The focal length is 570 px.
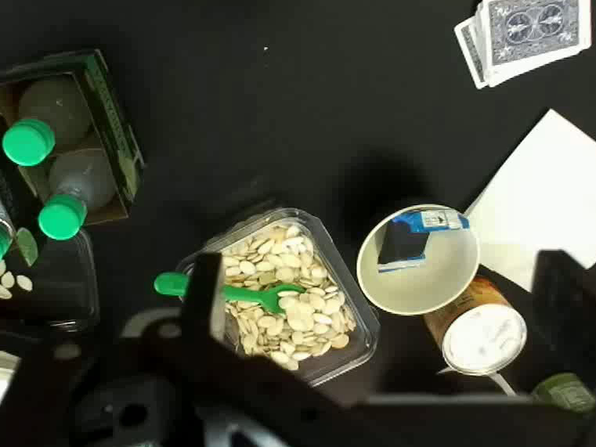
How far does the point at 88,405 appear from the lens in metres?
0.100

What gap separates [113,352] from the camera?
0.116 m

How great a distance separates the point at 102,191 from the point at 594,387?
391 millimetres

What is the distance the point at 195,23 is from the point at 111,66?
82 millimetres

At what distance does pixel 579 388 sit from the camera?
67.8 centimetres

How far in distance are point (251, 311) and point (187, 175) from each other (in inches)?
5.64

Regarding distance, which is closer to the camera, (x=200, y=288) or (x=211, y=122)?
(x=200, y=288)

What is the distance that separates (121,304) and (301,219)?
0.712ft

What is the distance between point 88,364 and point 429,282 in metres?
0.497

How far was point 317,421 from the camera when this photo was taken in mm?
84

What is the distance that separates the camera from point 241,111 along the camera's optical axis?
20.11 inches

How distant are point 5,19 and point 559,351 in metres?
0.476

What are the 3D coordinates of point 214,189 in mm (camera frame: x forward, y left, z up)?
(541, 79, 32)

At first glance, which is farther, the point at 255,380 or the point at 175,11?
the point at 175,11

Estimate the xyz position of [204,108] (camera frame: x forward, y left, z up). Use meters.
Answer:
(0.506, 0.083, 0.103)

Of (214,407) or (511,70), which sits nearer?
(214,407)

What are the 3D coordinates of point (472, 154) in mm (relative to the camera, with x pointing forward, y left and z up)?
(554, -166, 66)

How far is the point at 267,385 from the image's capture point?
0.092 m

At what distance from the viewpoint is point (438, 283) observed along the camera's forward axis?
566 millimetres

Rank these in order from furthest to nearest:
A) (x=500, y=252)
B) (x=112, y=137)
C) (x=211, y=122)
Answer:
(x=500, y=252)
(x=211, y=122)
(x=112, y=137)

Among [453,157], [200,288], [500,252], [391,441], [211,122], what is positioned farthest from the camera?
[500,252]

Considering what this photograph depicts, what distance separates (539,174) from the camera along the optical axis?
0.570 meters

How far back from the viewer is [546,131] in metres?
0.551
